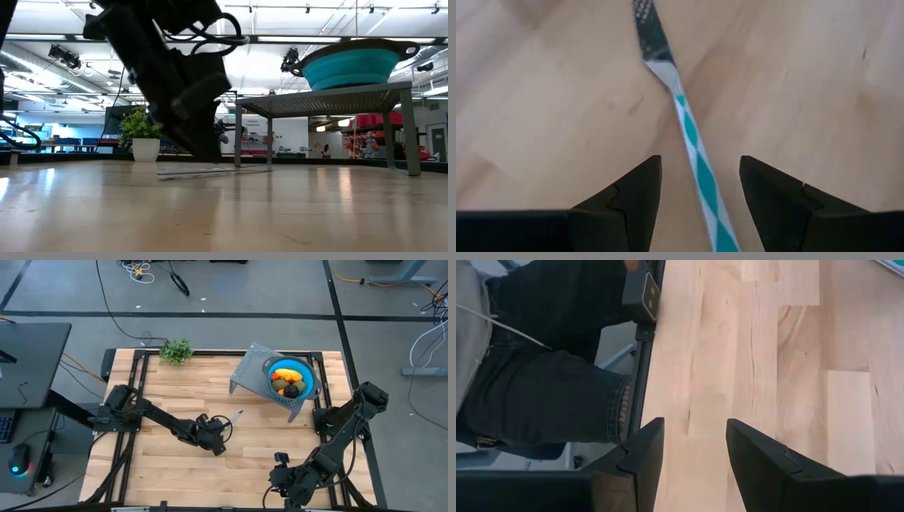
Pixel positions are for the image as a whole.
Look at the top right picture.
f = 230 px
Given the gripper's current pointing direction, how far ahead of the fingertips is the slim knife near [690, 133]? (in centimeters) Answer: 2.2 cm.
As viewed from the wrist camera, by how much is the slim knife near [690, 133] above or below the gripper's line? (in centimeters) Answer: Around 0.9 cm up, I think.
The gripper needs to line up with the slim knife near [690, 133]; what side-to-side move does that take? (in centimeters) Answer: Roughly 0.5 cm to the left for the slim knife near [690, 133].
